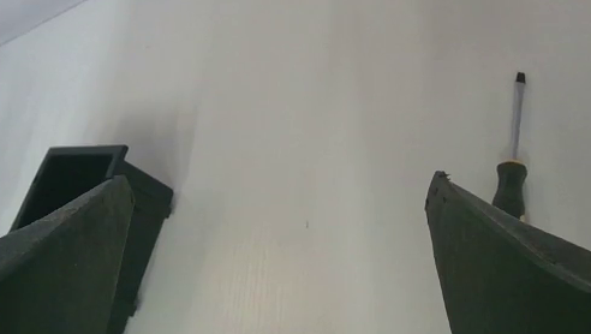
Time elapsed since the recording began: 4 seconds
Prompt: What's the camera's distance to the point at (175, 316)?
Response: 41 cm.

Prompt: Give me the range from the camera to the point at (529, 296).
Response: 9 cm.

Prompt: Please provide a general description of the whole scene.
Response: The scene shows a pale, mostly empty surface viewed from above, with two dark gripper fingers at the lower left and lower right. A dark open container stands at the left, partly hidden by one finger. A tool with a metal shaft and a dark handle lies at the right, partly hidden by the other finger.

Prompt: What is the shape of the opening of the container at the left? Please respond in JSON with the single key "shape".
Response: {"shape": "rectangular"}

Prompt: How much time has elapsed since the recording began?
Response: The elapsed time since the recording began is 4 seconds.

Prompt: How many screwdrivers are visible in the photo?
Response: There is one screwdriver visible.

Prompt: How far away does the screwdriver near (514, 136) sit from the point where this was shot?
Response: 33 cm.

